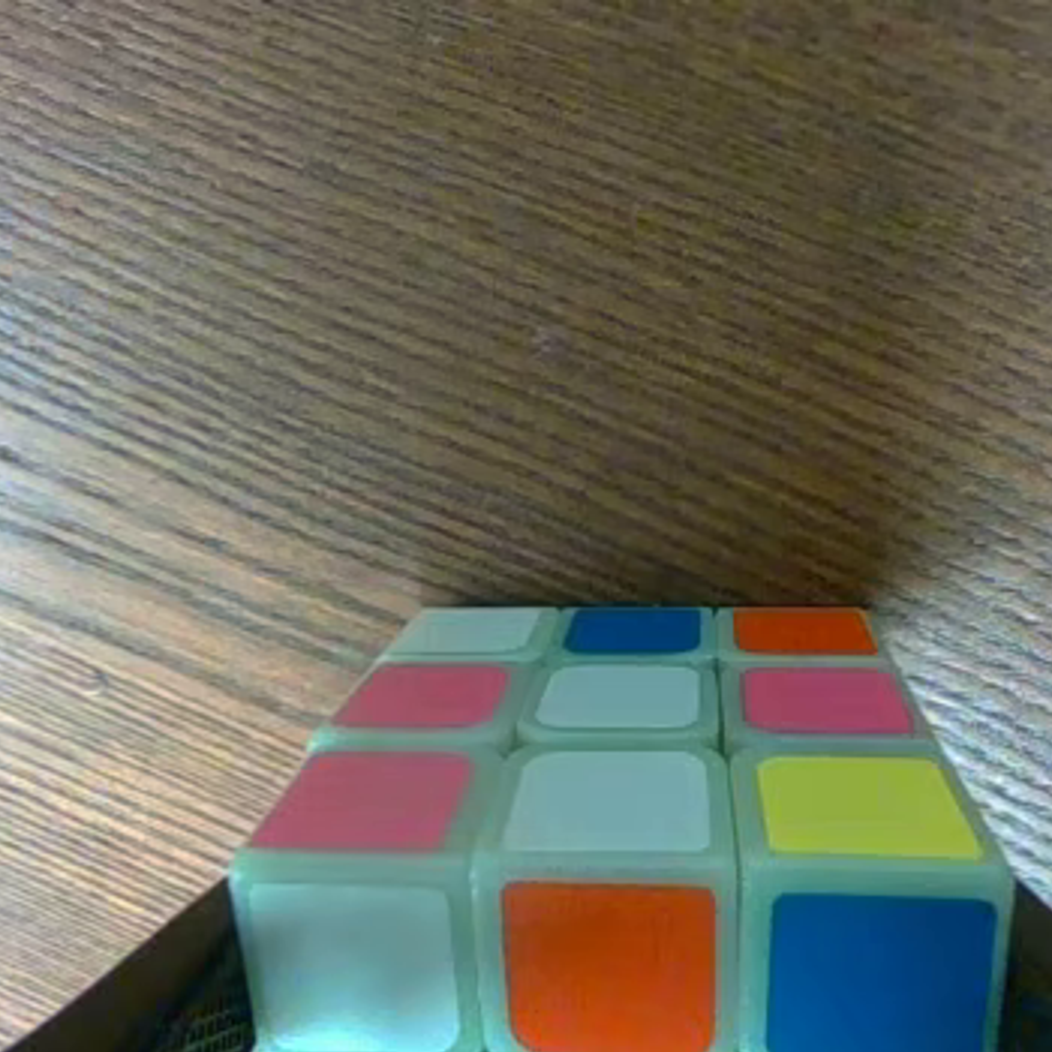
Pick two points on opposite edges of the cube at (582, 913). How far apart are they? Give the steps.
Actual span ≈ 1.9 cm
Edge pixels: (479, 913), (734, 913)
Span in pixels = 734 - 479 = 255 px
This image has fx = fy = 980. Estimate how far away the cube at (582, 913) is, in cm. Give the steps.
Depth = focal length × actual span / span in pixels = 980 × 1.9 / 255 = 7.3 cm
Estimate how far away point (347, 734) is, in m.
0.091
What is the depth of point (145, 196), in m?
0.120
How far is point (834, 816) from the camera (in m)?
0.075
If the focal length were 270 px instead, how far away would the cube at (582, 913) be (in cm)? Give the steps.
Depth = focal length × actual span / span in pixels = 270 × 1.9 / 255 = 2.0 cm
